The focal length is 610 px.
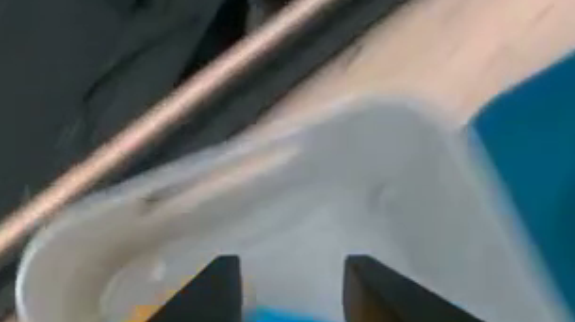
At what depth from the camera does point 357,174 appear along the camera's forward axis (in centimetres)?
24.4

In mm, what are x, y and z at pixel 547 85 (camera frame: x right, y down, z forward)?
(93, -27, 229)

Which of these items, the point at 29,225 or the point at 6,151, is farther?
the point at 6,151

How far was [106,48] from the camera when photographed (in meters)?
0.65

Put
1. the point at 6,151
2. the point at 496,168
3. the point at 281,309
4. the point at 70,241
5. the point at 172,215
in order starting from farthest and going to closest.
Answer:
the point at 6,151 → the point at 496,168 → the point at 281,309 → the point at 172,215 → the point at 70,241

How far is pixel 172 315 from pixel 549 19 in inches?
10.80

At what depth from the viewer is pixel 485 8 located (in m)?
0.30

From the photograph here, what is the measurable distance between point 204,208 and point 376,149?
0.07m

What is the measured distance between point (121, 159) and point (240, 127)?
51 millimetres

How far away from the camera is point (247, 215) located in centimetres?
24.5

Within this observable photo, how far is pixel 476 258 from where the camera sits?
20.5 centimetres

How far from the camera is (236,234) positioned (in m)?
0.24

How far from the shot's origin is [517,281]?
18.8 centimetres

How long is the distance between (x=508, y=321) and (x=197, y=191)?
0.11 meters

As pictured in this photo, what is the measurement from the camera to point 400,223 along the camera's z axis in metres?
0.24

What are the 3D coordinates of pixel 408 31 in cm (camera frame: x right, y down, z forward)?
(5.5, -6.0, 28.8)

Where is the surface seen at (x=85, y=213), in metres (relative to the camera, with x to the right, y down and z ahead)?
(-0.058, 0.015, 0.169)

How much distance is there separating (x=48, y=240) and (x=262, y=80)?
0.12 metres

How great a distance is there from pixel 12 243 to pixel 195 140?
8.2 centimetres

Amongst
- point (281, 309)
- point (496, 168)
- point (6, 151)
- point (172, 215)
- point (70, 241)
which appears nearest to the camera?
point (70, 241)

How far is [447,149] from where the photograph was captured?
0.639ft

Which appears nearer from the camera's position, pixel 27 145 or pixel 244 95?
pixel 244 95
